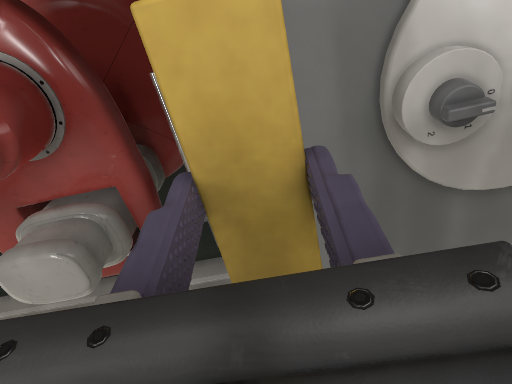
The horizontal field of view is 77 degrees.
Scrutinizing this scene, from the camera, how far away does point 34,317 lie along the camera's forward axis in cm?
7.2

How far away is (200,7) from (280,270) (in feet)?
0.409

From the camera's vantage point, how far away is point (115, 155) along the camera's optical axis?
52.2 centimetres

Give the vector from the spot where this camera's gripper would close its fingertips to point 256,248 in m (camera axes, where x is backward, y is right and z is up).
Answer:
(-0.010, 0.002, -0.035)

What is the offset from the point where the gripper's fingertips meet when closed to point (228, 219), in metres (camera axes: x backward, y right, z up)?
(0.000, -0.012, -0.020)

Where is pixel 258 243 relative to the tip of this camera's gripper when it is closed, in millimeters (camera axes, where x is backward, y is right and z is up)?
(-8, 3, -32)

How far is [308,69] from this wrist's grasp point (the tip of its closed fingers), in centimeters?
14.4

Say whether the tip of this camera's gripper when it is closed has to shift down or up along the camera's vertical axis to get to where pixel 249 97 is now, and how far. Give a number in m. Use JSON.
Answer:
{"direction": "up", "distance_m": 0.029}

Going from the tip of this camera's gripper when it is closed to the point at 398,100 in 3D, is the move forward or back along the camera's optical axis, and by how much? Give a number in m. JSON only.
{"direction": "forward", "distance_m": 0.087}

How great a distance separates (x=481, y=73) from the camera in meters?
0.222

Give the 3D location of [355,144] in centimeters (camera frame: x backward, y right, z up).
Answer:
(-28.9, 8.9, 4.3)

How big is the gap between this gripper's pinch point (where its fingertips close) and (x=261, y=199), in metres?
0.012

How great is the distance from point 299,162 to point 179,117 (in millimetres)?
52

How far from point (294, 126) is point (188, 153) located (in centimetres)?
4.5

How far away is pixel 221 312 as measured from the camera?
6.2cm

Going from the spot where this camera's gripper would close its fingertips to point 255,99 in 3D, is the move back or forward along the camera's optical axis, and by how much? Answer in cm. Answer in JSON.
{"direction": "back", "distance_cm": 3.0}

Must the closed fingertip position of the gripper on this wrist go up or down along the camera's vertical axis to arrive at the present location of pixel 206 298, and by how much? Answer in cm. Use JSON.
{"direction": "down", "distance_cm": 2.8}

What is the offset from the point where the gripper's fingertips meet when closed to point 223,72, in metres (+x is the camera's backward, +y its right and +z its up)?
(0.035, -0.011, 0.037)

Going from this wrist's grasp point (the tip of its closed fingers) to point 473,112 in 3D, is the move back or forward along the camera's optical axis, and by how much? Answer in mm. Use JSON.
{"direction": "forward", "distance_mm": 57}

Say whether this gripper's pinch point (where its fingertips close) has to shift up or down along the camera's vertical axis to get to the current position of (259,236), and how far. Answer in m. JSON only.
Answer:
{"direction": "down", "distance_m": 0.029}
